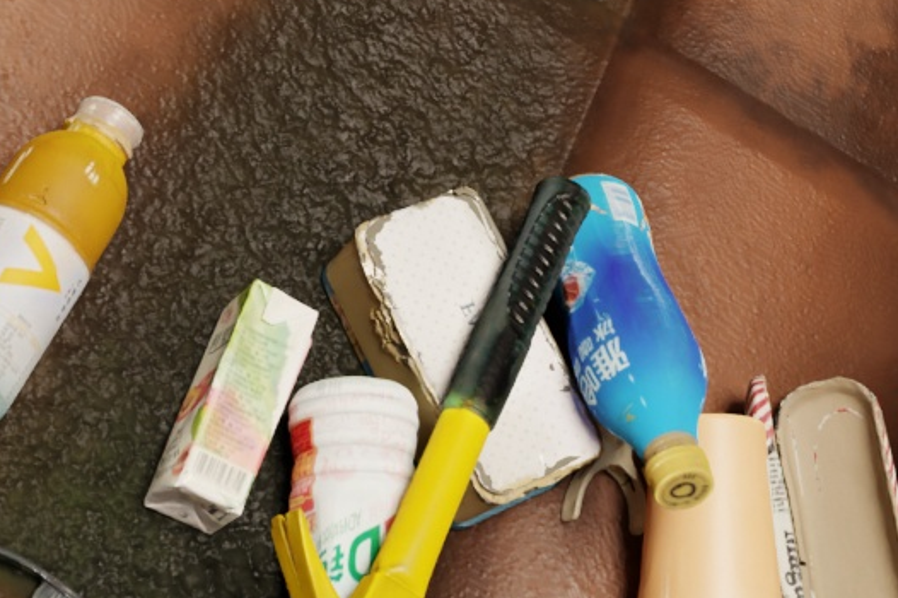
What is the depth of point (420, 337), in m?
0.817
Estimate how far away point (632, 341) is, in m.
0.796
